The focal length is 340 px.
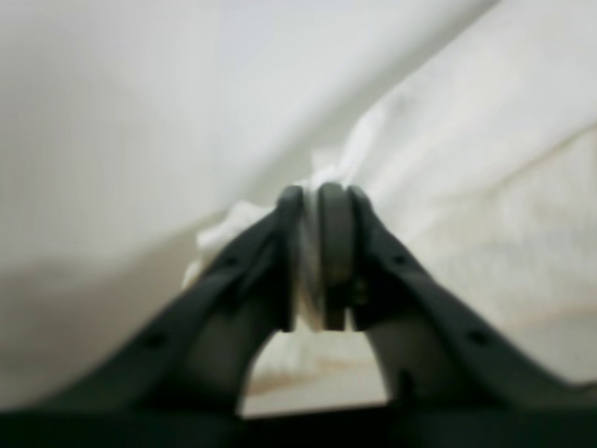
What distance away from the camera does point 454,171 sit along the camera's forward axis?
0.484 feet

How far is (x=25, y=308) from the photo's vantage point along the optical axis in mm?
290

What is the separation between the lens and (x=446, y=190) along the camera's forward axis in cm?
15.1

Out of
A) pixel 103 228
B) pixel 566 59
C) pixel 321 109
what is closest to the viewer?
pixel 566 59

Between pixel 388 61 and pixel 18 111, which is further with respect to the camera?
pixel 18 111

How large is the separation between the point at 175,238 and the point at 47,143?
0.405ft

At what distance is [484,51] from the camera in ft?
0.449

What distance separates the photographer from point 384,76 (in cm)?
16.6

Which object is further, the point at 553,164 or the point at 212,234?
the point at 212,234

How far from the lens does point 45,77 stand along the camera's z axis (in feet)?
0.808

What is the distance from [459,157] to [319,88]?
81mm

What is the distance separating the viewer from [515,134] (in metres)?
0.140

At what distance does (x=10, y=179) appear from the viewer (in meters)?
0.274

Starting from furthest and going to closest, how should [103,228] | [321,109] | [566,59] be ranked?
[103,228]
[321,109]
[566,59]

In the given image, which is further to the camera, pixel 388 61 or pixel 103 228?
pixel 103 228

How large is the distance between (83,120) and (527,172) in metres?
0.273

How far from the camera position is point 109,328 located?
0.864ft

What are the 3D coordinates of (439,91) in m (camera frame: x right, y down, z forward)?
(0.061, -0.057, 0.141)

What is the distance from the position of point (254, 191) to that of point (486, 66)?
0.436ft

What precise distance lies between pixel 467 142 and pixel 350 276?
9.2cm

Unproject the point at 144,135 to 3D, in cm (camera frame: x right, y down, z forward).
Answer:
(-10.0, -5.8, 22.8)

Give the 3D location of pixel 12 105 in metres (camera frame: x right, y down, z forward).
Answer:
(-0.210, -0.087, 0.260)

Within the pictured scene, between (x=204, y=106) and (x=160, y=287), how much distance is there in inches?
4.94
